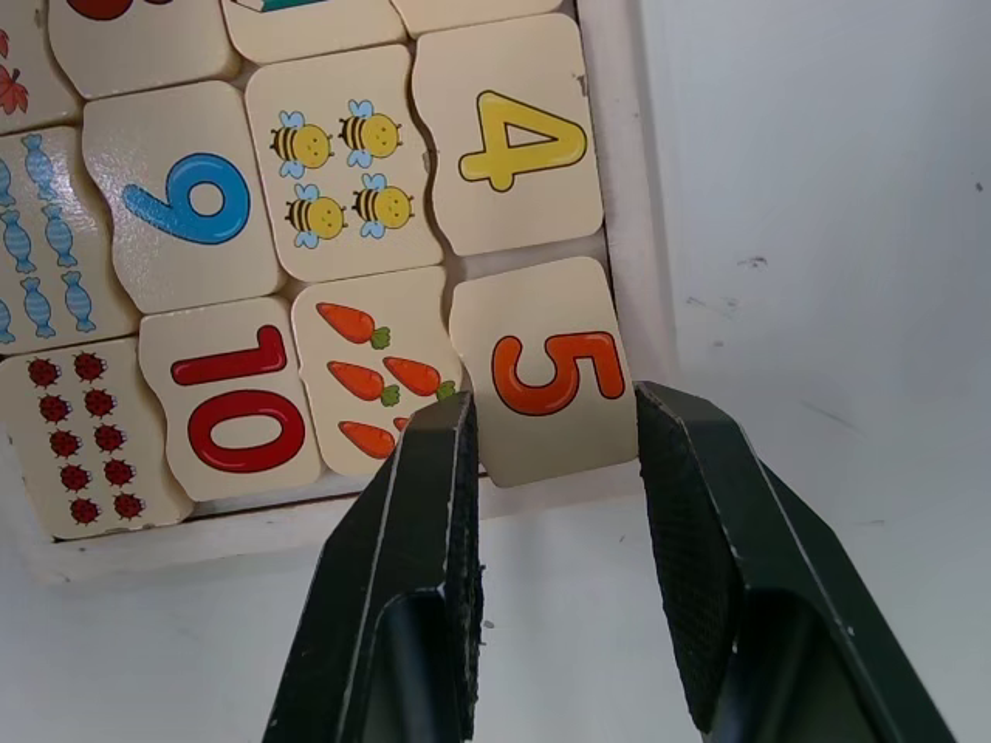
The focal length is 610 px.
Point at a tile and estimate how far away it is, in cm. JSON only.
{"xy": [534, 332], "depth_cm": 10.6}
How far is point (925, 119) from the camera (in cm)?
10.2
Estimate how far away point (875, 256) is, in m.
0.108
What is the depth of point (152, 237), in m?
0.105
